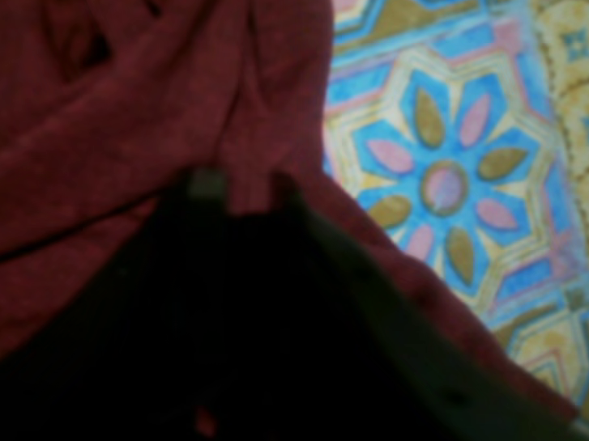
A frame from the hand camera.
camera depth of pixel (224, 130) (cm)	10
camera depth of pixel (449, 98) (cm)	14
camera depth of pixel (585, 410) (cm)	16
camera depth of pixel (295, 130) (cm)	11
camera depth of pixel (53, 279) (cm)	9
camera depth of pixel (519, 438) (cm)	5
